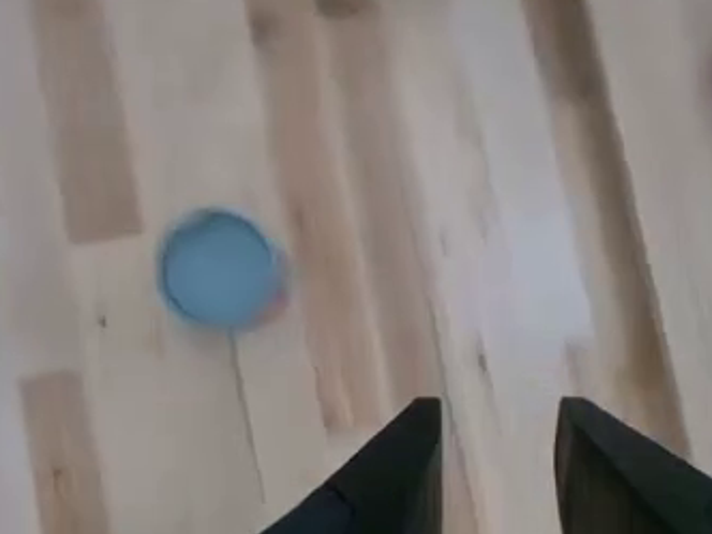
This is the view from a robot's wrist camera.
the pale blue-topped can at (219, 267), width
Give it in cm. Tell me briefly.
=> Around 6.9 cm, I'd say.
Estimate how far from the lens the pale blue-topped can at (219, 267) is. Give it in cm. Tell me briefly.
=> Roughly 38.2 cm from the viewpoint.
